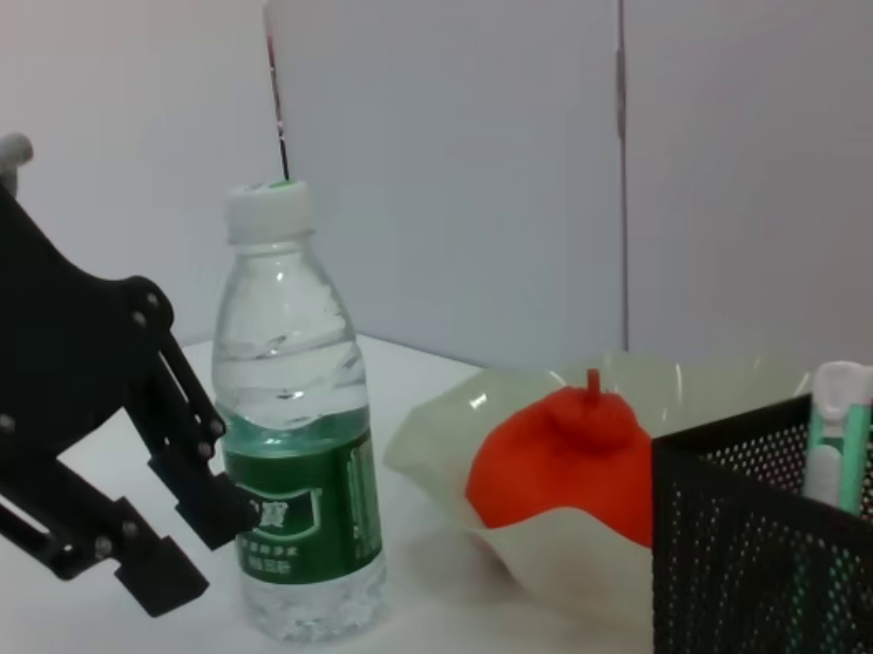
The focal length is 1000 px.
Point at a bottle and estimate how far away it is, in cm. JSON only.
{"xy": [296, 435], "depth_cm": 37.4}
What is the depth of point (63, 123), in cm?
81.5
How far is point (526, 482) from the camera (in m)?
0.417
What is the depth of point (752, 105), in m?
0.506
